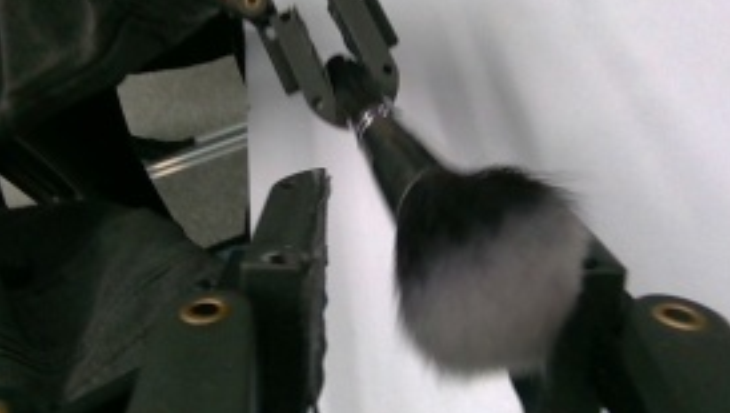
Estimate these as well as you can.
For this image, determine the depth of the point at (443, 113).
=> The point at (443, 113) lies at roughly 12 in from the camera.
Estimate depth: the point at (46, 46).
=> From where the picture was taken, the point at (46, 46) is about 12 in away.
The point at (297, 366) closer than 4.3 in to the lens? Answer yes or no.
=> yes
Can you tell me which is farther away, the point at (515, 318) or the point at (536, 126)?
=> Between the point at (515, 318) and the point at (536, 126), the one lying at greater depth is the point at (536, 126).
